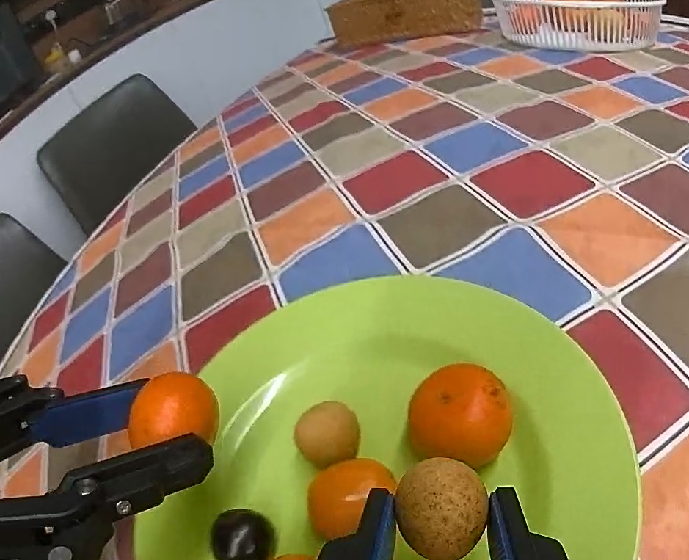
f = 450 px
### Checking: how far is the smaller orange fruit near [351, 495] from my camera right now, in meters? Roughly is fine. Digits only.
0.14

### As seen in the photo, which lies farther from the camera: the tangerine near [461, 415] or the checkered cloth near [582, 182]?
checkered cloth

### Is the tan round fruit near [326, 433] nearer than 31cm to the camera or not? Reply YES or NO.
YES

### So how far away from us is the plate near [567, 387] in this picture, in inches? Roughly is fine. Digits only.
6

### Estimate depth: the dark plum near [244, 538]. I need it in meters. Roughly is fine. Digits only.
0.15

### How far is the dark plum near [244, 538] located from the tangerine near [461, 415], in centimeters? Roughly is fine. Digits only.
10

